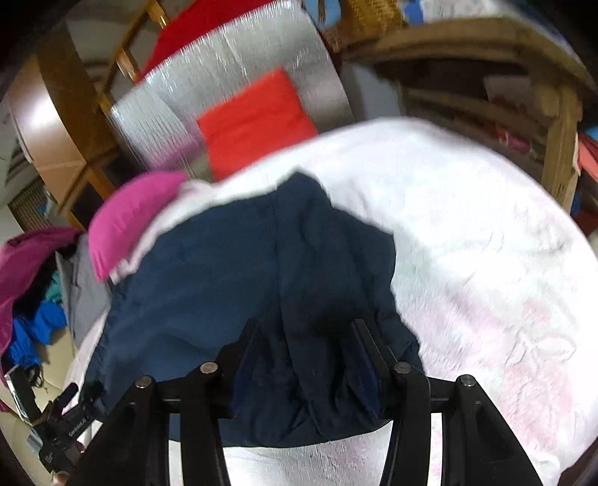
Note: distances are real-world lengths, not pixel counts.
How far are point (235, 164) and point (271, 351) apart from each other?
0.704m

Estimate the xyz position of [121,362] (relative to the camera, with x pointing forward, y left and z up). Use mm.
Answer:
(184, 206, -113)

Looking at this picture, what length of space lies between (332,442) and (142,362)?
0.187 m

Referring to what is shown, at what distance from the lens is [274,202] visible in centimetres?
27.5

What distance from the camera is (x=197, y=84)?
0.653 m

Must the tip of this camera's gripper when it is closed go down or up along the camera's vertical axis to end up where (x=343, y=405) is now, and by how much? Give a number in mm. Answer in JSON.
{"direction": "down", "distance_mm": 47}

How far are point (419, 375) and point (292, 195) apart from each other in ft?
0.783

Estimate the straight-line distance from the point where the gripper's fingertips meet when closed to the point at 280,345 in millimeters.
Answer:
32

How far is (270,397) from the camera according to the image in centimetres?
13.0

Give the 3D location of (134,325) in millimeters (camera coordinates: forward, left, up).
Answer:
(218, 204, -74)

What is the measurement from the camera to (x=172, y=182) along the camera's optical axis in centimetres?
54.5

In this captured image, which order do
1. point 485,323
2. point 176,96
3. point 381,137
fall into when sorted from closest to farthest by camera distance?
point 485,323 < point 381,137 < point 176,96

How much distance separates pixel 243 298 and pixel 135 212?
0.545 meters

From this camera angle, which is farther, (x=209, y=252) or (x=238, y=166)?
(x=238, y=166)

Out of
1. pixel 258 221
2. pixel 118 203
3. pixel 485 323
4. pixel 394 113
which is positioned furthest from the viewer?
pixel 394 113

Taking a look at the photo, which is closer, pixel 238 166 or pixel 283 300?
pixel 283 300

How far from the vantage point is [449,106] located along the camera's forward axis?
0.522 m

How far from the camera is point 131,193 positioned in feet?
1.694

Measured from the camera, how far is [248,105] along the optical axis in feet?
2.235

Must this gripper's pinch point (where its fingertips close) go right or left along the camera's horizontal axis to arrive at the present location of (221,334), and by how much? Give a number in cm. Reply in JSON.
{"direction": "left", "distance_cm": 6.5}

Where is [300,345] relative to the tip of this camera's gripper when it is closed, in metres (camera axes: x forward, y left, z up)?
(0.012, 0.002, -0.016)

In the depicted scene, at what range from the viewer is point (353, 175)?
363 mm

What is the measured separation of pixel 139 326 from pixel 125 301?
0.368 ft

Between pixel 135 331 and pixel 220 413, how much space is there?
0.223 metres

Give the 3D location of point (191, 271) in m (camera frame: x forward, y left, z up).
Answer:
(0.234, 0.122, -0.009)

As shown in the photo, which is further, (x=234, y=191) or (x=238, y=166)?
(x=238, y=166)

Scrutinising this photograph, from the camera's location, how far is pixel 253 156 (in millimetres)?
683
